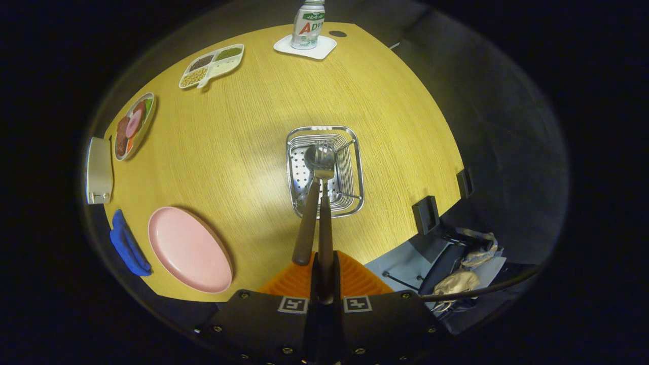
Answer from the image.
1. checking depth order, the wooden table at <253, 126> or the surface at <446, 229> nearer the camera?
wooden table at <253, 126>
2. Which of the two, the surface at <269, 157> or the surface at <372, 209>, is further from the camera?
surface at <372, 209>
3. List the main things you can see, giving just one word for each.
Table, basket, fork, plate, can, tray, cloth, gripper
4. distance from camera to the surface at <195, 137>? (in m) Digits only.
0.215
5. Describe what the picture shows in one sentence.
A fisheye view shows a gripper with orange parts holding utensils, including a fork, over a metal wire basket on a wooden table, with a pink plate, a blue cloth-like item, dishes of food and a can around it.
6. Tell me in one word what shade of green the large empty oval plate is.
Pink
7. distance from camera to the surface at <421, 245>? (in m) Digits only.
1.137
